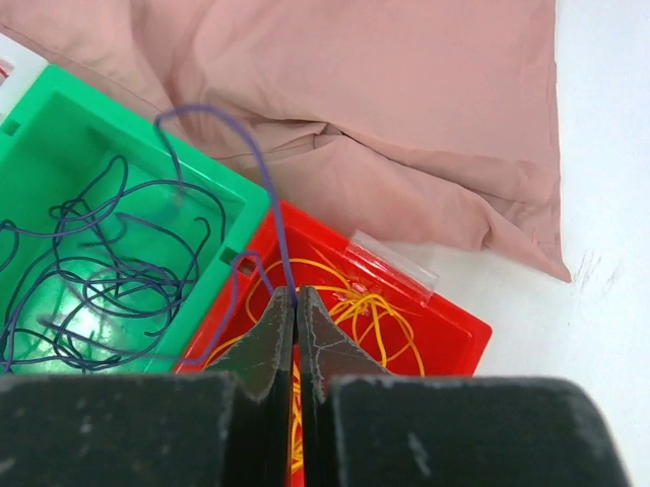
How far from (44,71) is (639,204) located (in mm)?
377

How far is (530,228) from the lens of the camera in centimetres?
29.1

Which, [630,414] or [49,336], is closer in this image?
[49,336]

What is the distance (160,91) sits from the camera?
0.238m

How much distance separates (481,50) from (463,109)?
0.051 metres

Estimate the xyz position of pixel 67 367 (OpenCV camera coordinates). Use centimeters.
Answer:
(-14.7, 7.1, 24.1)

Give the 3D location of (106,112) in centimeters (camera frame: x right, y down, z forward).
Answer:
(-10.0, -6.0, 19.4)

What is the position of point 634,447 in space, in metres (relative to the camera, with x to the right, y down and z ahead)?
(0.202, 0.134, 0.296)

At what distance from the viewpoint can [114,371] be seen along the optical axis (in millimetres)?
243

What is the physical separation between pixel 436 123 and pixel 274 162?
105mm

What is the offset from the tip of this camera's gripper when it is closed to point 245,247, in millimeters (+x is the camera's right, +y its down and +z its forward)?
(-26, -16, 47)

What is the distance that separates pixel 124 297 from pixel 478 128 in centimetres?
24.2

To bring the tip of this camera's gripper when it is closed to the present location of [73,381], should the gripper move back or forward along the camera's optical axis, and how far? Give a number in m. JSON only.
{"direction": "back", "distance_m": 0.116}

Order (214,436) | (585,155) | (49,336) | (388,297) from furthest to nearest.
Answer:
(585,155)
(49,336)
(388,297)
(214,436)

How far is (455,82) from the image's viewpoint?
292 millimetres

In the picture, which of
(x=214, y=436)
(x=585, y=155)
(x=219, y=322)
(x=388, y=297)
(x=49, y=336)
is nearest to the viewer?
(x=214, y=436)

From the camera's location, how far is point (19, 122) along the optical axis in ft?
0.610

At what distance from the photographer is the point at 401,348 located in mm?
221

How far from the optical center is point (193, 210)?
26.2 centimetres

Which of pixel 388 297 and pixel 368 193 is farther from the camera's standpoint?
pixel 368 193

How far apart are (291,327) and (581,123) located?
0.309 metres

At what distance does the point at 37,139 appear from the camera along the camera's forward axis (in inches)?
7.72

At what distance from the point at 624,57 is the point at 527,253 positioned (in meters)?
0.186

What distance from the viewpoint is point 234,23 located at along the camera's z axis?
0.264m

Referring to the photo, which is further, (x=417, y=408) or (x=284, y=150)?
(x=284, y=150)

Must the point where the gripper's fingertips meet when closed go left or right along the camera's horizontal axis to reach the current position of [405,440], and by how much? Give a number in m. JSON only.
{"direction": "right", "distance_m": 0.016}

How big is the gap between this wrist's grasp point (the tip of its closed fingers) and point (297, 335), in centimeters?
4.7
